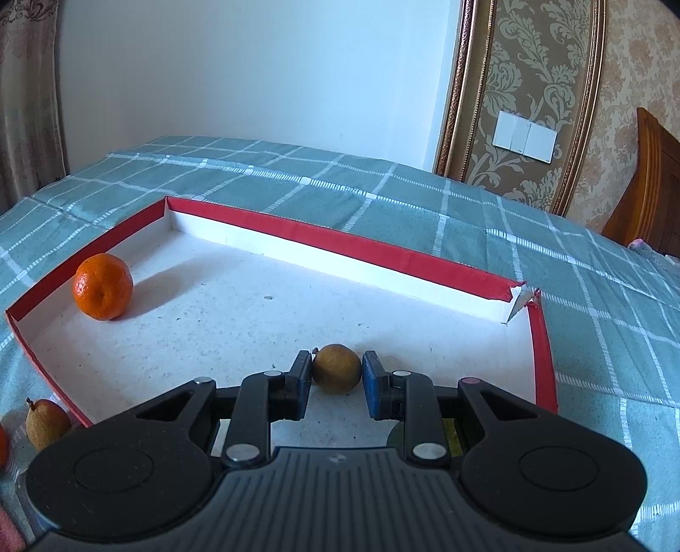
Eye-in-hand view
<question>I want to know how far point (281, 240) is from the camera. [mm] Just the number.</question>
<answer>244</answer>
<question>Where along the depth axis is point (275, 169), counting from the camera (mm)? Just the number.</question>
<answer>435</answer>
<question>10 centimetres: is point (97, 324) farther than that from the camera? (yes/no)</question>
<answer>yes</answer>
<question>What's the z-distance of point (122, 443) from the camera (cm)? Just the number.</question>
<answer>4.8</answer>
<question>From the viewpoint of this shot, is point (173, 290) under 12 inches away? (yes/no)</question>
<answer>yes</answer>
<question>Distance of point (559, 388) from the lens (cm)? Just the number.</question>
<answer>17.1</answer>
